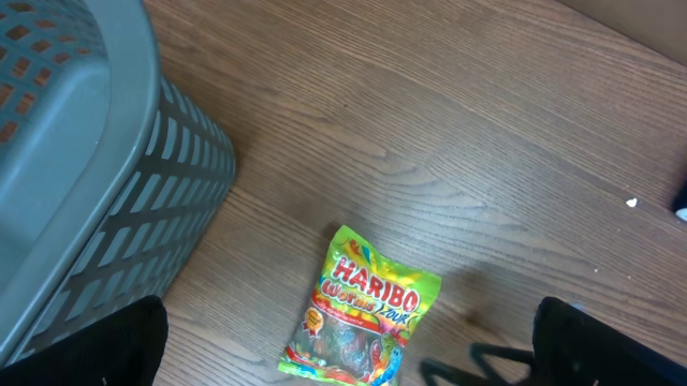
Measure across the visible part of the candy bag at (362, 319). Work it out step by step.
Physical size ≈ 12.2 cm
Endpoints: (310, 297), (408, 339)
Apparent size = √((408 − 310)² + (339 − 297)²) = 107 px
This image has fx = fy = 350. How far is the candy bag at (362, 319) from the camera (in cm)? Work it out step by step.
Distance from the camera = focal length × physical size ÷ apparent size = 350 × 12.2 ÷ 107 = 39.9 cm
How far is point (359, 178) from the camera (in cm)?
41.0
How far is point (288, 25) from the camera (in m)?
0.417
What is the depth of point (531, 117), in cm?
40.7
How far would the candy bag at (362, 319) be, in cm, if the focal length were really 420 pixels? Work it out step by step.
Distance from the camera = focal length × physical size ÷ apparent size = 420 × 12.2 ÷ 107 = 47.9 cm
